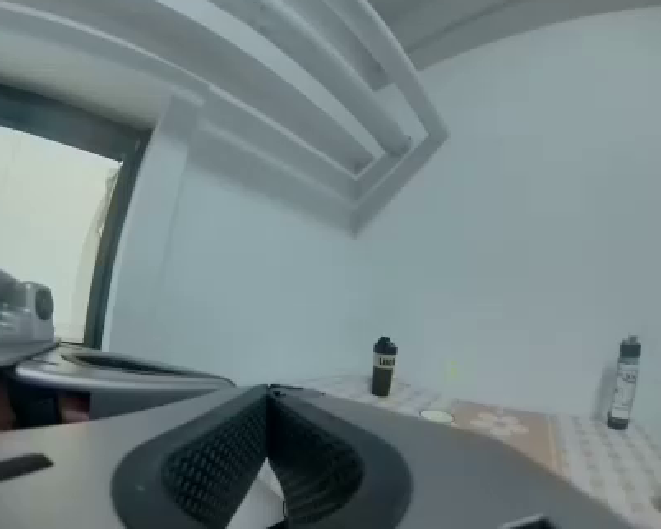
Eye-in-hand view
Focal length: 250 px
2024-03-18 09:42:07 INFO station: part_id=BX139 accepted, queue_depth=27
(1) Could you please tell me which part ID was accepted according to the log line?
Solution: Part ID BX139
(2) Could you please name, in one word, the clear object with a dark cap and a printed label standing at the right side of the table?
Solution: Bottle
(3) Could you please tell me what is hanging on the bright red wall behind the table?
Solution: The wall behind the table is actually white or pale bluish, not red, and nothing is hanging on it there.
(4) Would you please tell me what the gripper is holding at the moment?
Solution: Nothing, it appears empty.
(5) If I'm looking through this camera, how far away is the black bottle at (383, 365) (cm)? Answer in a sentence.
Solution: Along the camera's viewing axis, the black bottle at (383, 365) is 90.0 cm out.
